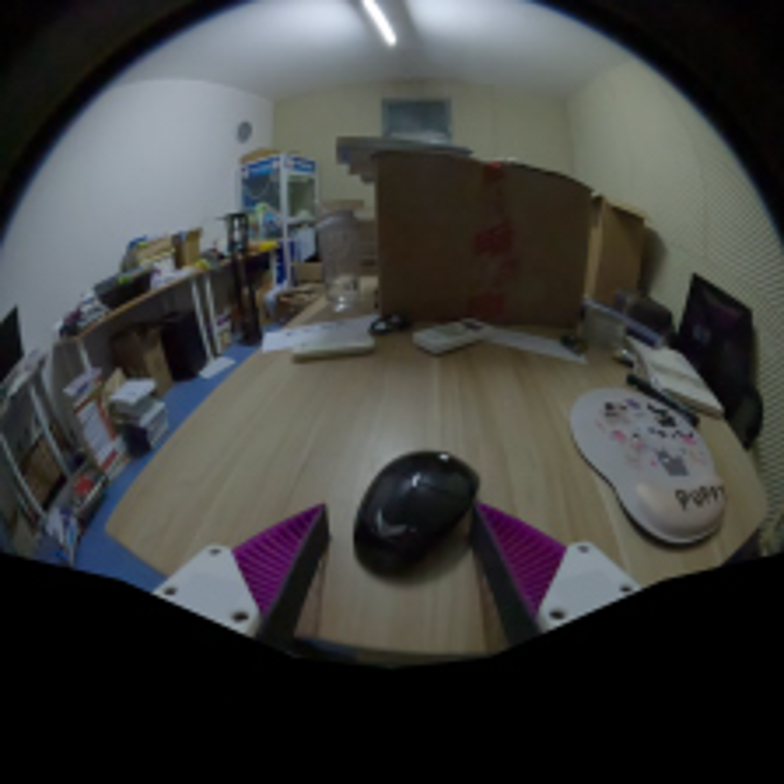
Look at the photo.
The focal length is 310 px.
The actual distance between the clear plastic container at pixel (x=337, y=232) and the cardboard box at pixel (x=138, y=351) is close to one hundred eighty centimetres.
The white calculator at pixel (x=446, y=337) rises two centimetres from the table.
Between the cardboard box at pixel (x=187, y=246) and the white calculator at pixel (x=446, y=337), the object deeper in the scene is the cardboard box.
